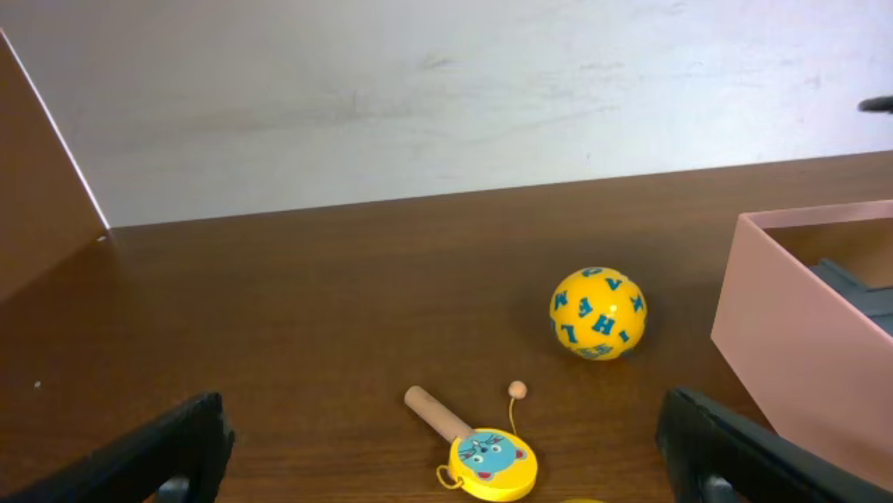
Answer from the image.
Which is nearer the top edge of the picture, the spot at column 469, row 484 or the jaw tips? The jaw tips are closer to the top edge than the spot at column 469, row 484.
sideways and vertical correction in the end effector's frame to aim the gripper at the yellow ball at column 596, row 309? Go 0.10m to the right and 0.10m down.
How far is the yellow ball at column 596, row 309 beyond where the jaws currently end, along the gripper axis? 0.19m more.
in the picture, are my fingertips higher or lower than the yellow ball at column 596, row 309 In the picture, the fingertips appear lower than the yellow ball at column 596, row 309.
